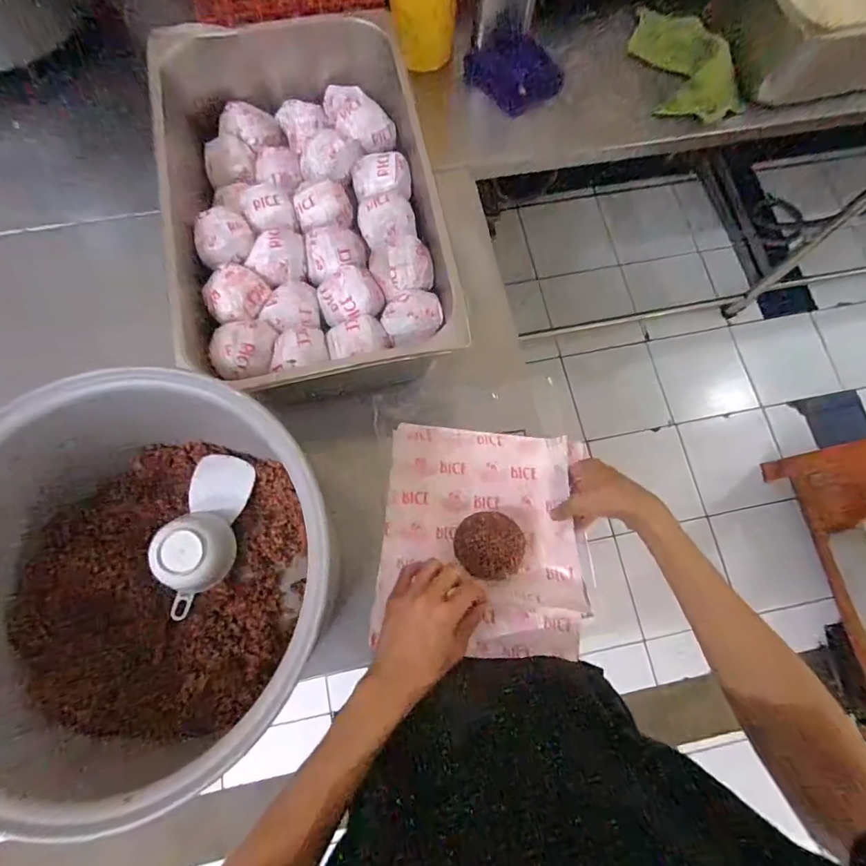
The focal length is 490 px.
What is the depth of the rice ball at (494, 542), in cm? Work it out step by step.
Edge pixels: (452, 544), (527, 544)
Physical span: about 9.1 cm
Apparent span = 527 - 452 = 75 px
Depth = focal length * physical span / apparent span = 490 * 9.1 / 75 = 59.5 cm
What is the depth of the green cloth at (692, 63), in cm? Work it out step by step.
Edge pixels: (684, 15), (684, 117)
Physical span: about 17.4 cm
Apparent span = 117 - 15 = 102 px
Depth = focal length * physical span / apparent span = 490 * 17.4 / 102 = 83.6 cm
